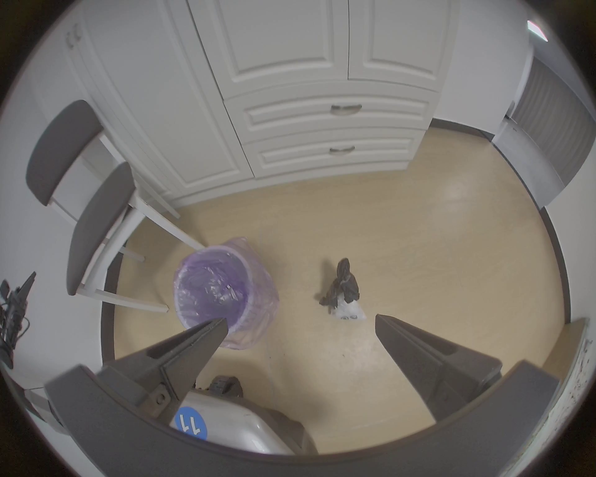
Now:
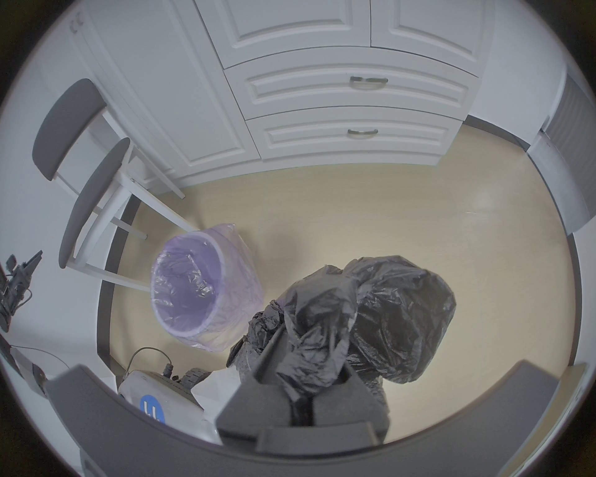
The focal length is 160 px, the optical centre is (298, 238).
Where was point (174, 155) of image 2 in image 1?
[171, 177]
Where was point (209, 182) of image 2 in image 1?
[205, 201]
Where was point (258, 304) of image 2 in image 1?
[276, 302]
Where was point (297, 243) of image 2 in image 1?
[297, 249]
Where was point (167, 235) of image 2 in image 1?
[168, 255]
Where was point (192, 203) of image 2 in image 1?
[190, 221]
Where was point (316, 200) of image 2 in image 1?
[307, 210]
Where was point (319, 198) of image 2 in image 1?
[310, 209]
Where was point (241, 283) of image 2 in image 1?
[263, 284]
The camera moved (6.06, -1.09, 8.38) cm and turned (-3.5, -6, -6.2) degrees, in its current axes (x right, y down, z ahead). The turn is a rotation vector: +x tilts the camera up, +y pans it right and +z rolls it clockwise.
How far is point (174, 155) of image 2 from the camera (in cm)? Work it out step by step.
Same point in image 1: (171, 177)
Lens distortion: too large to triangulate
Estimated depth ~ 55.6 cm
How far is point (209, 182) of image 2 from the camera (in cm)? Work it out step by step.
Same point in image 1: (205, 201)
Lens distortion: too large to triangulate
Estimated depth ~ 75.2 cm
